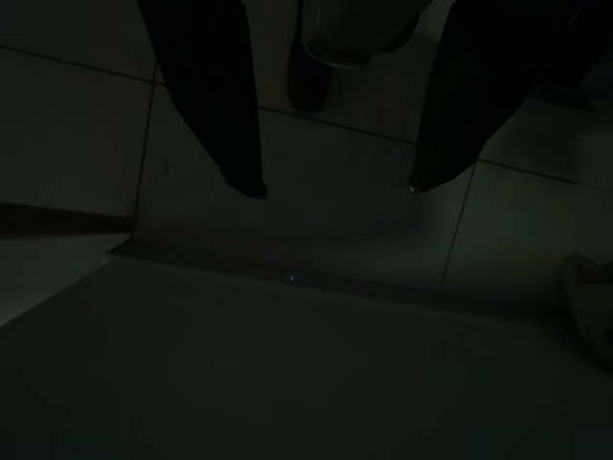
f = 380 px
From where the camera stands, is pixel column 58, row 304 or pixel column 151, row 244 closer?
a) pixel column 151, row 244
b) pixel column 58, row 304
b)
Tell me how far into the scene pixel column 151, row 262 sits, measured from the camera.
a) 98.0 inches
b) 199.3 inches
c) 48.1 inches
d) 23.7 inches
d)
From this vantage point, how far off is pixel column 80, row 65?
a) 11.0 inches
b) 23.8 inches
c) 51.5 inches
b)
Length of the straight line joining pixel column 151, row 244 and pixel column 151, row 262?
a) 3.0 inches
b) 1.7 inches
a)
